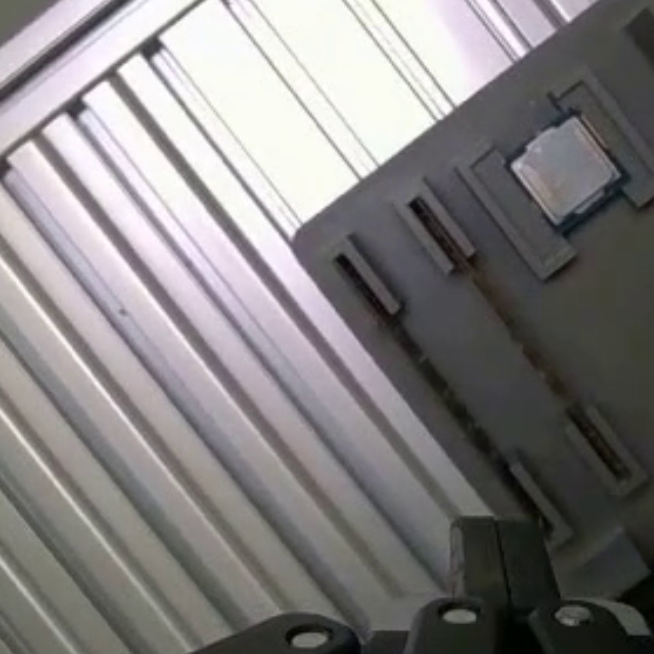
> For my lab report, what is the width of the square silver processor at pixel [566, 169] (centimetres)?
3.3 centimetres or so.
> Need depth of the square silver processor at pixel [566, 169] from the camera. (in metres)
It's roughly 0.358 metres from the lens.
